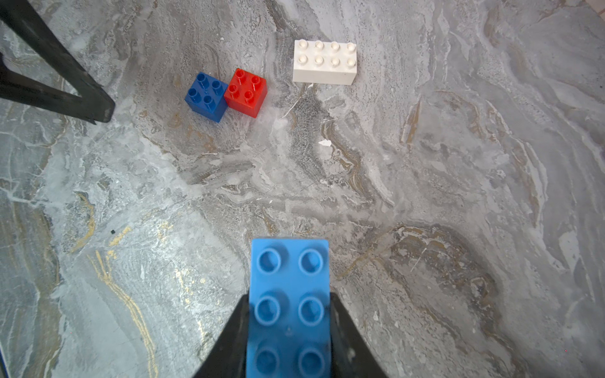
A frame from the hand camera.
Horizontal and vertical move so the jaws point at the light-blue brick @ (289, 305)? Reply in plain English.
Relative to where the gripper currently aims, the light-blue brick @ (289, 305) lies 1 mm to the left and 15 mm up.
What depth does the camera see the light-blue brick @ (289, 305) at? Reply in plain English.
The light-blue brick @ (289, 305) sits 80 mm from the camera.
